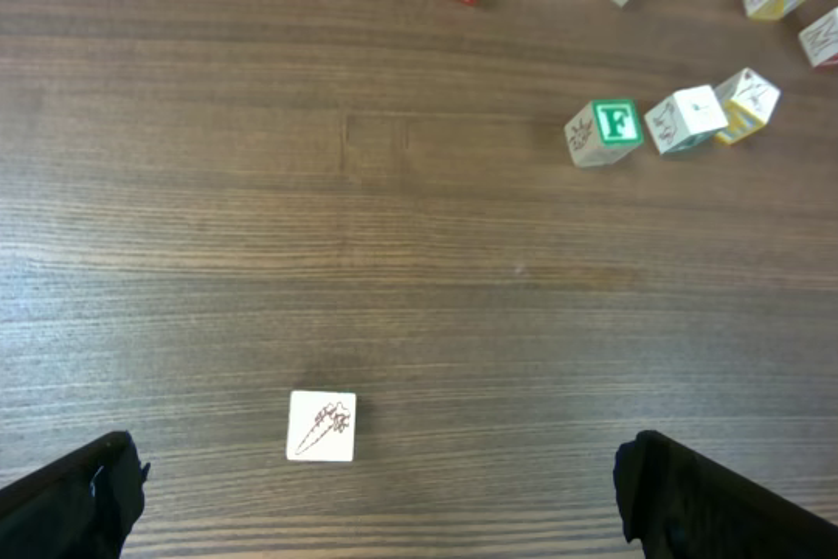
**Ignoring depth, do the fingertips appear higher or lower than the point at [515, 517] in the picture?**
In the picture, the fingertips appear higher than the point at [515, 517].

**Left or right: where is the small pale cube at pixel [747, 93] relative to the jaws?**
Right, no doubt.

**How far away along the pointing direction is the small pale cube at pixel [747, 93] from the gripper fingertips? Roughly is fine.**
0.27 metres.

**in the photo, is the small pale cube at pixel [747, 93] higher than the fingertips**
Yes.

